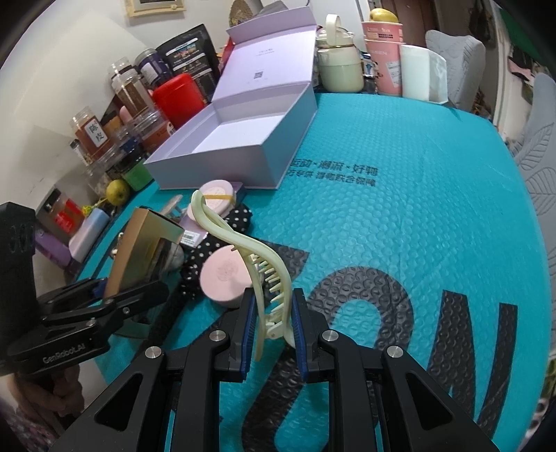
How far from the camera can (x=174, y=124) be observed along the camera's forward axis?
0.380m

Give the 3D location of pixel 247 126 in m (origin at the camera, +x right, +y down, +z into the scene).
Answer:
(-0.049, -0.206, 0.359)

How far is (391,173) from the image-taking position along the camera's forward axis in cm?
19.8

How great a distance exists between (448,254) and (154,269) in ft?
0.763

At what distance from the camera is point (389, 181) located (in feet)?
0.633

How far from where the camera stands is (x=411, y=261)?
0.464ft

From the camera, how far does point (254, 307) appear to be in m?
0.102

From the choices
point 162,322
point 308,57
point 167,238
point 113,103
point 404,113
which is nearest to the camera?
point 167,238

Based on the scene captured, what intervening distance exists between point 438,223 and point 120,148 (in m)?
0.551

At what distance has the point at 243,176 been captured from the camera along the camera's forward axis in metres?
0.233

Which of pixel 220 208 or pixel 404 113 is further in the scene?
pixel 404 113

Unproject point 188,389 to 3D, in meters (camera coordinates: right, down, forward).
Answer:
(-0.026, 0.046, 0.049)

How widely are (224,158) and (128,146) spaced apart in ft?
1.045

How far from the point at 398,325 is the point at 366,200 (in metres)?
0.117

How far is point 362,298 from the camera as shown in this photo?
13.9cm

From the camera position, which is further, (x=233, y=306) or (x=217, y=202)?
(x=217, y=202)

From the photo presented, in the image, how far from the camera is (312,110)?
311 mm
